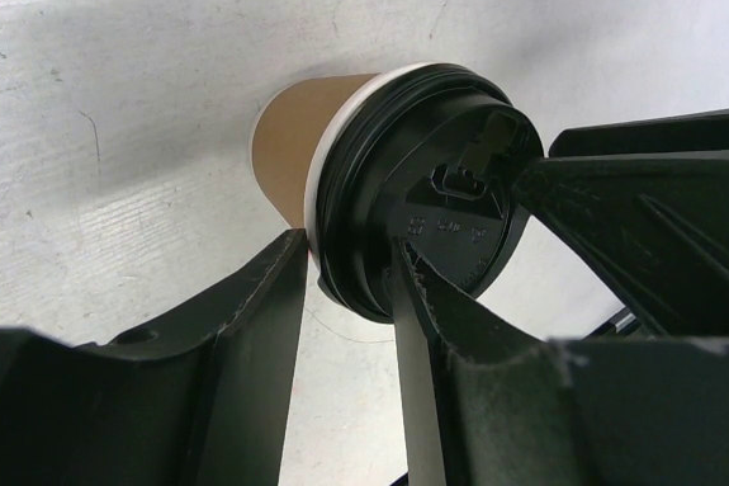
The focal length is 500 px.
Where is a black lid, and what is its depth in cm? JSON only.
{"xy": [424, 165], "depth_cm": 14.1}
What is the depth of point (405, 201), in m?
0.142
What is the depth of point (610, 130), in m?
0.180
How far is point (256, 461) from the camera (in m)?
0.087
